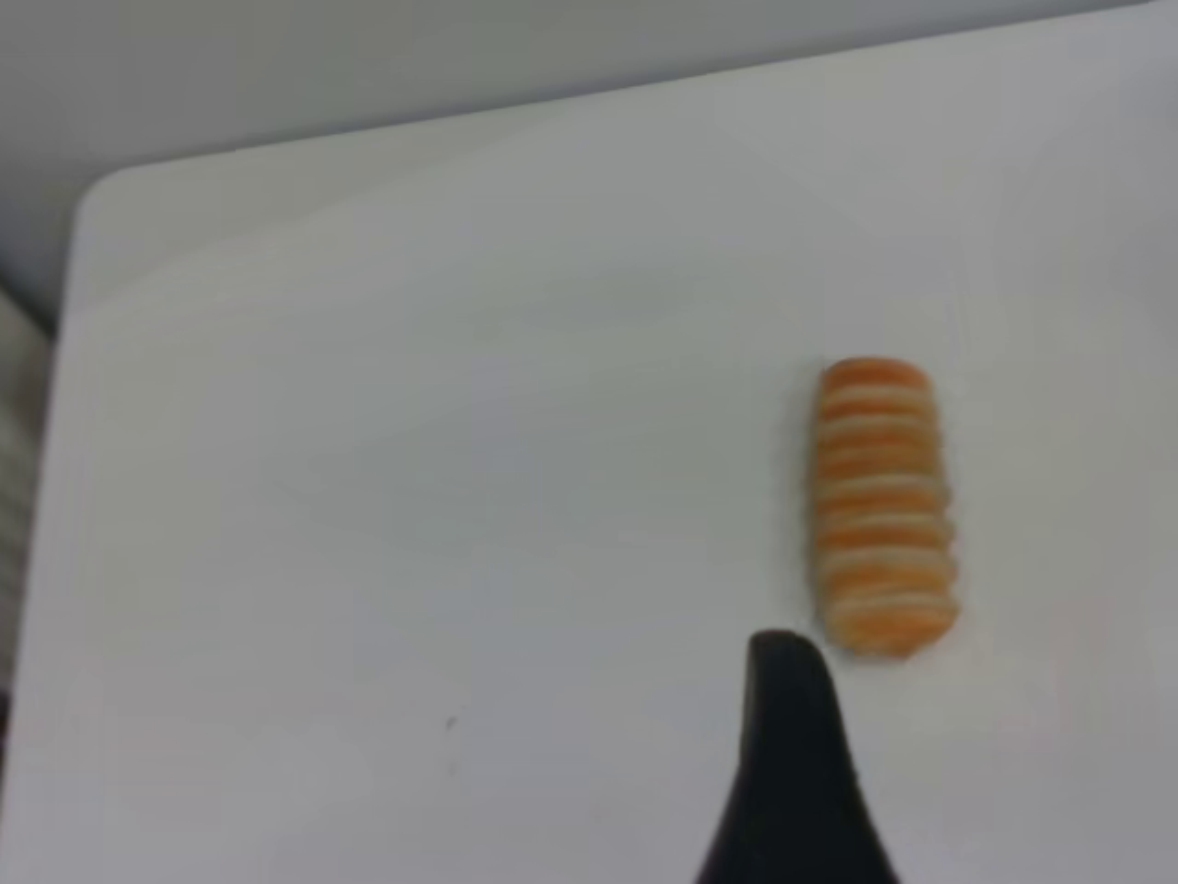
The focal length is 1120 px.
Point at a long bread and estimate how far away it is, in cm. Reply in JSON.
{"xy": [884, 507], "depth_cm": 51.0}
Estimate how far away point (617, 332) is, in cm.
60.8
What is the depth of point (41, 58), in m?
0.639
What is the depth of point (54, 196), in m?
0.730
